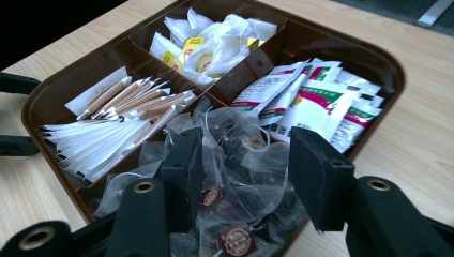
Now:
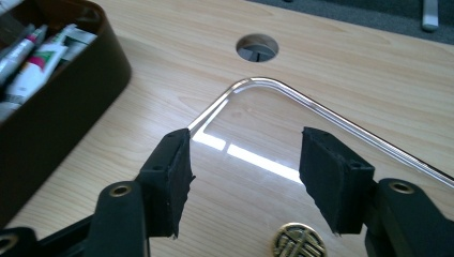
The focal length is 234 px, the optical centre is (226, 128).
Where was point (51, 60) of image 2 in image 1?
[339, 104]
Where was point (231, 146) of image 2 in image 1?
out of view
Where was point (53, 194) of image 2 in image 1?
[312, 243]
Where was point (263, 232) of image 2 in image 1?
out of view
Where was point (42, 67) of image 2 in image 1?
[327, 109]
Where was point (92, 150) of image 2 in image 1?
hidden
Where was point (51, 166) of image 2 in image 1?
hidden
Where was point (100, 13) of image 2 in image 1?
[389, 59]
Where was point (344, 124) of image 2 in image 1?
out of view
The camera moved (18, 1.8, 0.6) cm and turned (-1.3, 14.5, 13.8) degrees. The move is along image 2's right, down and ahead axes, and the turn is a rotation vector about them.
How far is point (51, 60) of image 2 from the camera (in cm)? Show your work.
Same point in image 1: (339, 104)
Lens distortion: small
Without the rotation = (339, 104) rotated by (1.3, -14.5, -13.8) degrees = (265, 83)
Disparity in x = 265 - 51 = 214 px
Pixels from centre = 265 - 226 = 39 px
Depth = (focal length · move right - pixels from centre · move ahead) / disparity = (234 · 18 - 39 · 0.6) / 214 = (4212 - 23.4) / 214 = 4188.6 / 214 = 19.6 cm
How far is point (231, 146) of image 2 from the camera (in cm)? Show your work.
Same point in image 1: out of view, so can't triangulate
Depth ≈ 20.8 cm
